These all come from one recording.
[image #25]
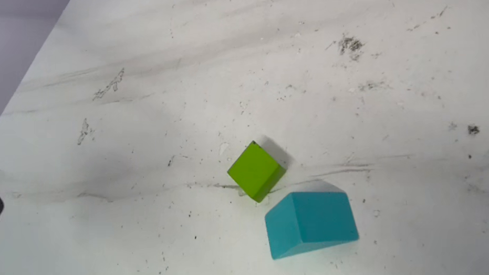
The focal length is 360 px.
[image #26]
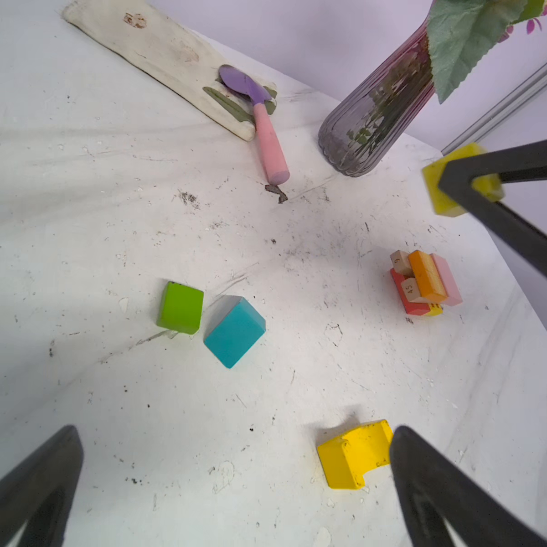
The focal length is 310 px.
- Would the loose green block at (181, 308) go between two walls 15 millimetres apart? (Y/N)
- N.
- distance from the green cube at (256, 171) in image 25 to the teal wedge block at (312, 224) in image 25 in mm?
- Just about 57 millimetres.
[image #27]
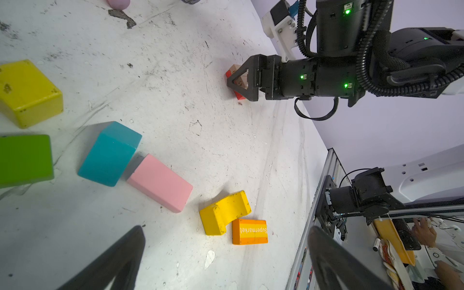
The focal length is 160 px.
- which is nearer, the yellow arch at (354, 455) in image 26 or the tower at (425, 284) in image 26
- Closer: the yellow arch
